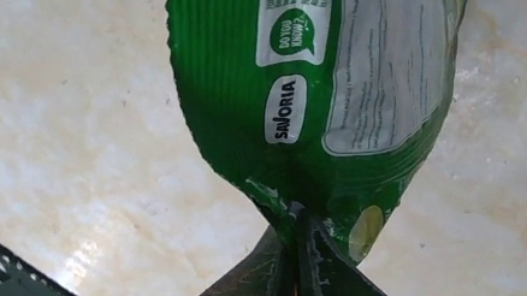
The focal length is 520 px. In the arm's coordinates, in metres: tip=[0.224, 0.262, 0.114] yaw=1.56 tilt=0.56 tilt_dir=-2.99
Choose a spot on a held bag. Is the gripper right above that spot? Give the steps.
Held bag: at (330, 36)
Spot straight below the gripper: (322, 125)
Gap right in the picture ≈ 0.009 m
Gap up in the picture ≈ 0.053 m
Picture right, in the arm's axes = (cos(yaw), sin(yaw)) = (cos(1.56), sin(1.56)) = (0.011, 1.000)
Picture up, in the arm's axes = (-sin(yaw), cos(yaw)) = (-1.000, 0.011)
Move = gap right × picture right + gap up × picture up = 0.009 × (0.011, 1.000) + 0.053 × (-1.000, 0.011) = (-0.053, 0.010) m
Goal = tip + move = (0.224, 0.262) + (-0.053, 0.010) = (0.171, 0.272) m
Length of the move = √((-0.053)² + 0.010²) = 0.054 m
Lined up (within 0.02 m)? 0.054 ≥ 0.02, so no
